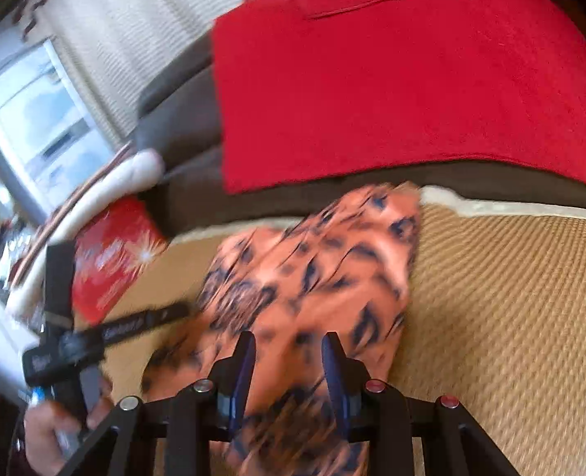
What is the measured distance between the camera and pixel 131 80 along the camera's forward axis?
2.537ft

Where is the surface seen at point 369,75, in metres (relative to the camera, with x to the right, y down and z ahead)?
(0.116, -0.253, 0.318)

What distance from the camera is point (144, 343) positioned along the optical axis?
0.983 ft

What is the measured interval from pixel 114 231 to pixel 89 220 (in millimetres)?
74

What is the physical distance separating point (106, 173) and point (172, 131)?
0.22 m

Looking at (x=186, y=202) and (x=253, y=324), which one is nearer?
(x=253, y=324)

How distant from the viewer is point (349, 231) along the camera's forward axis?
0.677 ft

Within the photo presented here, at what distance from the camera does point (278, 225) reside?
0.44 metres

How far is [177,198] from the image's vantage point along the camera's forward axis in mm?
581

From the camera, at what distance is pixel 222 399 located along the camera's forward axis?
0.219 ft

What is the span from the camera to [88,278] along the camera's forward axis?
435 mm

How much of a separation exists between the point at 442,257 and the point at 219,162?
0.44 meters

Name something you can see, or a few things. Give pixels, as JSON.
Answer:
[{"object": "window", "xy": [38, 117]}]

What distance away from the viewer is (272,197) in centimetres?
46.0

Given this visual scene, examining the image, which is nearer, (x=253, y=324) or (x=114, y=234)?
(x=253, y=324)

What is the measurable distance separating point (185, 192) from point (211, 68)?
0.32m

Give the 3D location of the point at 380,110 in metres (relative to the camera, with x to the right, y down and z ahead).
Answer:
(0.127, -0.191, 0.323)

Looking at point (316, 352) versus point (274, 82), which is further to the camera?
point (274, 82)
